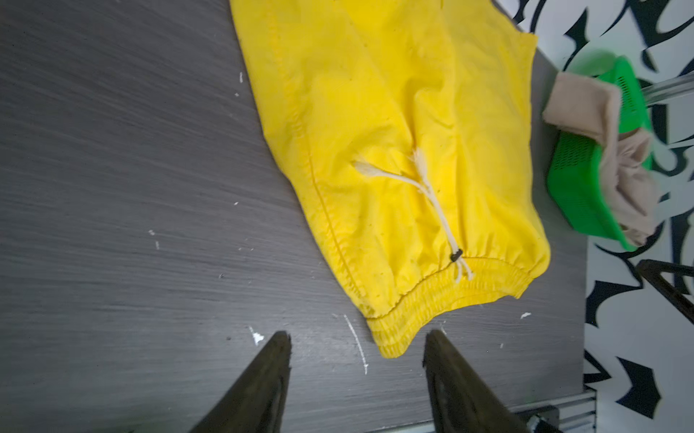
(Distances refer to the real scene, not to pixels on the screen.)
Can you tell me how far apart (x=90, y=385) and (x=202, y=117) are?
0.217m

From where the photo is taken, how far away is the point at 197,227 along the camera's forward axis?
221mm

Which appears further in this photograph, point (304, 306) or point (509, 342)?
point (509, 342)

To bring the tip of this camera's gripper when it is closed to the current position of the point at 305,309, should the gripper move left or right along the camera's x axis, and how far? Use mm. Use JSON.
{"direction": "left", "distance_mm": 54}

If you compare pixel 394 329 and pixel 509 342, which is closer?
pixel 394 329

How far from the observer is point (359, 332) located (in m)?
0.298

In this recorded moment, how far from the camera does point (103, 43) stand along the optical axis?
0.642 ft

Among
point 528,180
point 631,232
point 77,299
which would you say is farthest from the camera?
point 631,232

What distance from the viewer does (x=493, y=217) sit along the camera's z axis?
0.388m

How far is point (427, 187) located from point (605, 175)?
0.389 meters

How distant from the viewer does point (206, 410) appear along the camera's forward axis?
0.717 feet

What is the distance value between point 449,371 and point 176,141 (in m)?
0.257

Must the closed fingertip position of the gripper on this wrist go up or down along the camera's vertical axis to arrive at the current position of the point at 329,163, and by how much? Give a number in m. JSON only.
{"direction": "up", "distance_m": 0.096}

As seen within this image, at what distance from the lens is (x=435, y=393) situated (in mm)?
86

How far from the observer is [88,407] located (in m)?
0.183

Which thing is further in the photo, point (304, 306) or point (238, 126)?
point (304, 306)

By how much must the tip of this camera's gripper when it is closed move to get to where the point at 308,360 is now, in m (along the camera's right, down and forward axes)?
(-0.050, 0.106, 0.171)

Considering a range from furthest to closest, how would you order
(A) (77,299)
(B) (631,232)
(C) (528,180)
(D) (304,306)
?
(B) (631,232)
(C) (528,180)
(D) (304,306)
(A) (77,299)

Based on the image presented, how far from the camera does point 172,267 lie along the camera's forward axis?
211 mm

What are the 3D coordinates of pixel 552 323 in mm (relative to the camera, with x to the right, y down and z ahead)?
(430, 237, 527)

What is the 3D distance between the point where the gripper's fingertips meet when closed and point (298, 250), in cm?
18.3

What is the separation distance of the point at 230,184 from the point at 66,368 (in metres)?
0.170

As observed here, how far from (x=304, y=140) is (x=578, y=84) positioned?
60.2cm

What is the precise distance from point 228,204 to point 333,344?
0.186 metres

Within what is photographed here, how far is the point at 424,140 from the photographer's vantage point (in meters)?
0.325

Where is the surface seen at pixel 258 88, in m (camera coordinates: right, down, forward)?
(-0.097, -0.112, 0.243)

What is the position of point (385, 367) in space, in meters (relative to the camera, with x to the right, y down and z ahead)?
(0.039, 0.194, 0.314)
